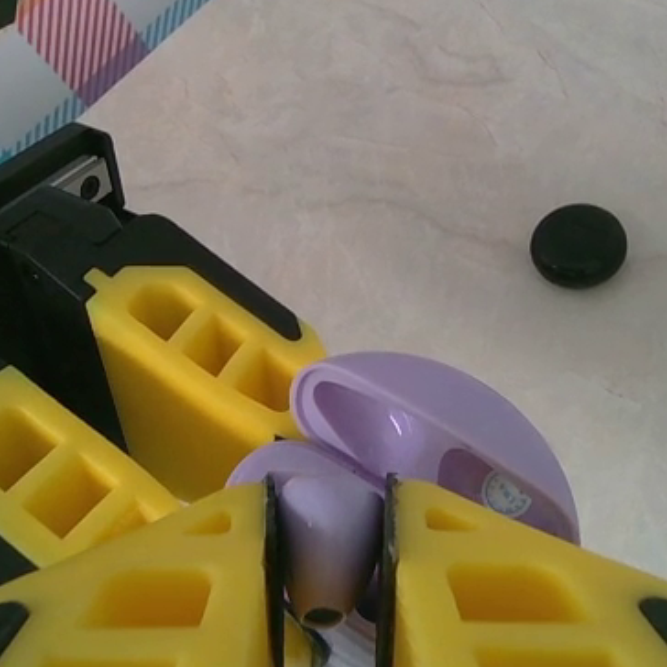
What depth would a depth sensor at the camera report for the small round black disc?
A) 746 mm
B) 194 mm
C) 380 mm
C
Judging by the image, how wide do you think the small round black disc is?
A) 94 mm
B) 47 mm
B
